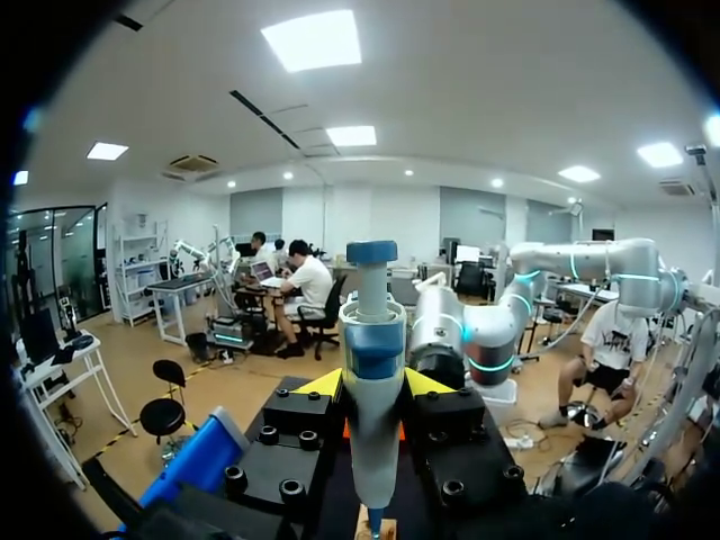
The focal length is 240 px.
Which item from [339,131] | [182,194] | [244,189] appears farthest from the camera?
[244,189]

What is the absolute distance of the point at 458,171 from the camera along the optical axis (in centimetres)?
376.3

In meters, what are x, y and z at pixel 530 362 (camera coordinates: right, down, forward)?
(1.826, 0.941, 2.176)

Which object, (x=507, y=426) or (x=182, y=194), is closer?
(x=507, y=426)

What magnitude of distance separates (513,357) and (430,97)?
2.304 meters

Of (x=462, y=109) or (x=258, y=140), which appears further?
(x=258, y=140)

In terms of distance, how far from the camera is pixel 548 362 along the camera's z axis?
2105 millimetres

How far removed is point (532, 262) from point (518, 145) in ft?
9.449

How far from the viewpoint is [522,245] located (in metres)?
0.661

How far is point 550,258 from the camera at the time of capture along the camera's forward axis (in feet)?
1.773

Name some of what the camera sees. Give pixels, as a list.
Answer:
- pipette (371, 339)

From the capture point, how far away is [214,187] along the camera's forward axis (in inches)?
169.24

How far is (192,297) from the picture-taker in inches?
156.78

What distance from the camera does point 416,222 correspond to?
5.199 meters

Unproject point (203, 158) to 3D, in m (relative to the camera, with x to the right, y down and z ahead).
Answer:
(-2.613, -1.913, 2.671)

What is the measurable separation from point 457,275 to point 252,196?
5.282 meters

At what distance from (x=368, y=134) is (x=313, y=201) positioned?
2.991 metres

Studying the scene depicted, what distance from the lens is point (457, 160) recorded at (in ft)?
11.080
